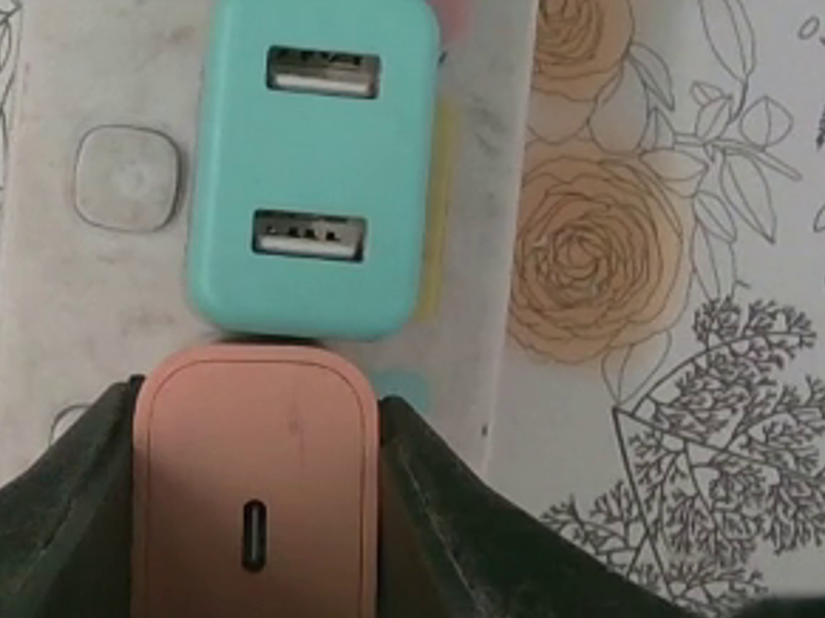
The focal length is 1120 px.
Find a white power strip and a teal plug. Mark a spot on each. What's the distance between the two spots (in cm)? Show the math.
White power strip: at (92, 307), depth: about 16.1 cm
Teal plug: at (318, 72), depth: about 12.3 cm
Difference across the image: about 4.1 cm
Depth difference = 16.1 - 12.3 = 3.8 cm
Distance = sqrt(difference across the image^2 + depth difference^2) = sqrt(4.1^2 + 3.8^2) = 5.6 cm
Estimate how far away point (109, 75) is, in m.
0.160
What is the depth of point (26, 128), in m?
0.161
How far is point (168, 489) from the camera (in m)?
0.122
